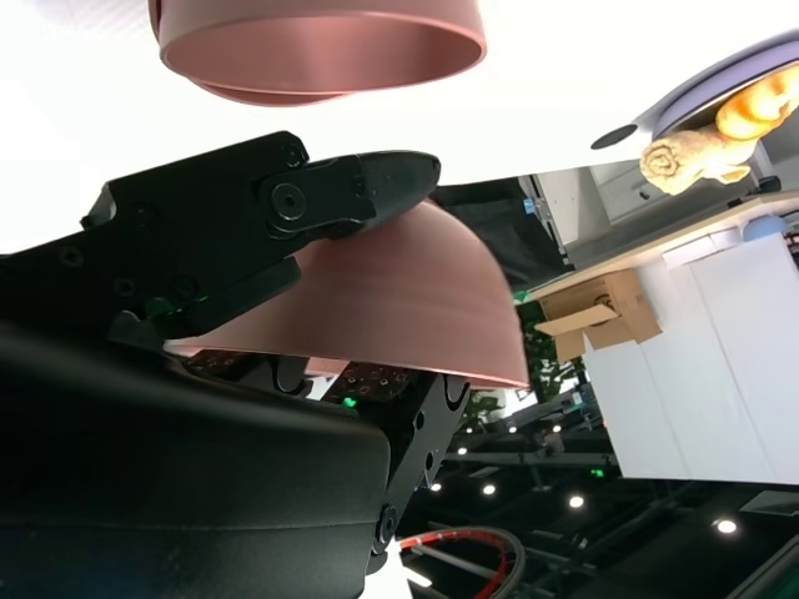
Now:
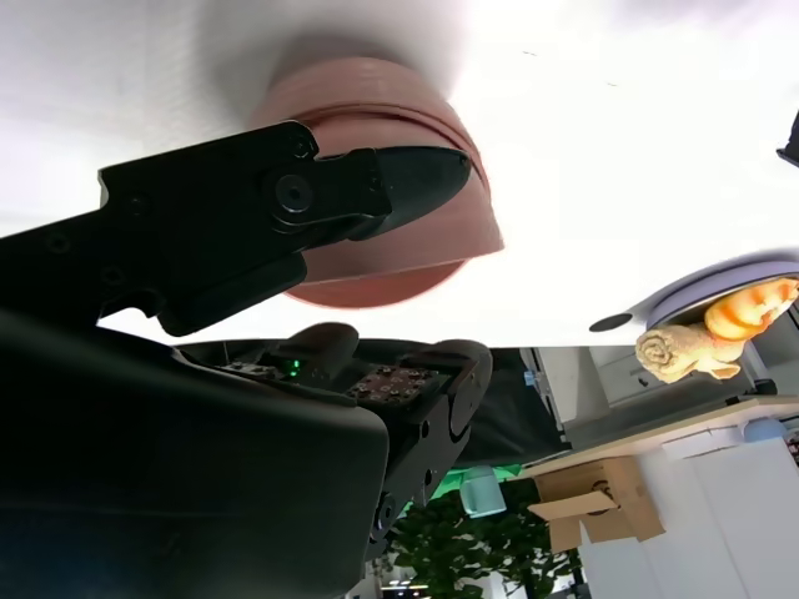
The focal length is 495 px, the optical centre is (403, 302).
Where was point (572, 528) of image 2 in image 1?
[576, 339]
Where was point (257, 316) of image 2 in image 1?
hidden
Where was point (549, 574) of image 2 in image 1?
[556, 379]
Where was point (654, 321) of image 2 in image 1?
[661, 129]
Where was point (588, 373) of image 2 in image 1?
[589, 193]
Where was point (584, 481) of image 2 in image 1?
[587, 296]
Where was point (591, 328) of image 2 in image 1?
[592, 146]
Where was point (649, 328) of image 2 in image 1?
[656, 138]
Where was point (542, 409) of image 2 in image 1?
[544, 235]
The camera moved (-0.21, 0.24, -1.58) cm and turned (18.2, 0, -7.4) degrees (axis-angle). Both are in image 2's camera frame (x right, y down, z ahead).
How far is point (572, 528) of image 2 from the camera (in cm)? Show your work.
Same point in image 1: (576, 339)
Lens distortion: small
With the camera's turn undone = (576, 339) rotated by (-18.2, 0, 7.4) degrees = (574, 531)
Parallax in y = 531 − 528 = 3 px, too small to triangulate
Depth by eye ≈ 211.0 cm
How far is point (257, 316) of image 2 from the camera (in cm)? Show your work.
Same point in image 1: hidden, so can't triangulate
Depth by eye ≈ 44.3 cm
